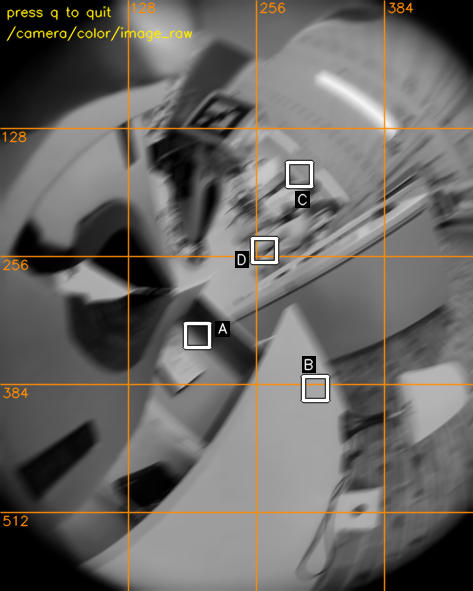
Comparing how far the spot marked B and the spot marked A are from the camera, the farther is the spot marked A.
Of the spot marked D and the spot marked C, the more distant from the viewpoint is the spot marked C.
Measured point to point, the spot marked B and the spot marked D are 2.2 m apart.
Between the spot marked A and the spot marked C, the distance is 5.5 m.
